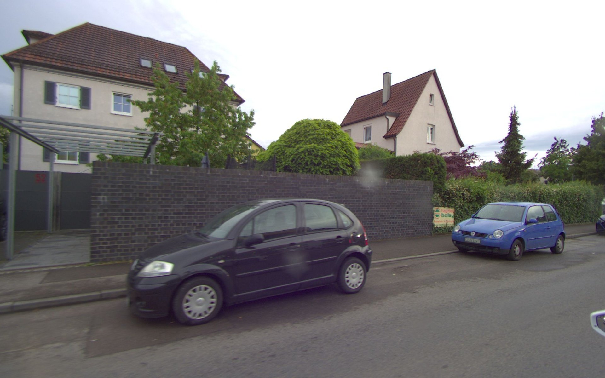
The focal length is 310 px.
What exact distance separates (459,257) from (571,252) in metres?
3.51

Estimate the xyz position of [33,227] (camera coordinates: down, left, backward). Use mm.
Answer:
(1100, 8524, -9765)

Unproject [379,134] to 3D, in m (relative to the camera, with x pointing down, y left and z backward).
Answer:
(-4.10, -5.61, -23.35)

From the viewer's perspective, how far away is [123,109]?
58.5 feet

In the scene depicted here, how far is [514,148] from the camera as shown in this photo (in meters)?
18.5

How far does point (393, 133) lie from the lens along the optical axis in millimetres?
21886

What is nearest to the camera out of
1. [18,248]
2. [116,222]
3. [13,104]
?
[116,222]

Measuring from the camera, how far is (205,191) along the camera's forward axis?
7387 millimetres

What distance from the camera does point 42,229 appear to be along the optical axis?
373 inches

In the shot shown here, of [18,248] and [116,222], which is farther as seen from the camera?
[18,248]

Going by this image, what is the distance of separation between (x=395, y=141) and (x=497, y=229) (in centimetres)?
1479

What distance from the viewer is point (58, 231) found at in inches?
365

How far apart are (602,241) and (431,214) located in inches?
224

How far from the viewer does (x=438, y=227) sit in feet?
38.9

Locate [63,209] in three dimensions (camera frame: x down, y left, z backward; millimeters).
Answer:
(583, 8096, -10413)

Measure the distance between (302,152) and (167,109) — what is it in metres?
8.00

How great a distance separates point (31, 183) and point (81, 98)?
8.86 m

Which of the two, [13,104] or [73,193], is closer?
[73,193]

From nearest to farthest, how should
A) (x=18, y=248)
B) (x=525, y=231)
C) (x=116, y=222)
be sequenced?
(x=116, y=222), (x=18, y=248), (x=525, y=231)

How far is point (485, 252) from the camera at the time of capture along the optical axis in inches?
338

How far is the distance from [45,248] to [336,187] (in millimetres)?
7248

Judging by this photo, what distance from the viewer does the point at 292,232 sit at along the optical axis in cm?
460
